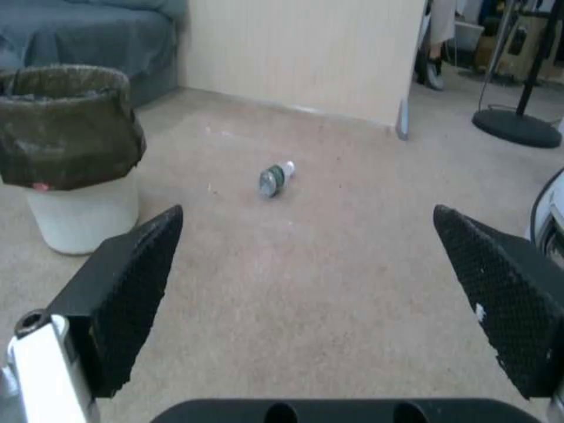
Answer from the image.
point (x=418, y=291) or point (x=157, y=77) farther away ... Point (x=157, y=77).
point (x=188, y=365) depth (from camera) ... 45.5cm.
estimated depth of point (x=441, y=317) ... 56.9cm.
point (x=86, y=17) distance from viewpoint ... 105.4cm.
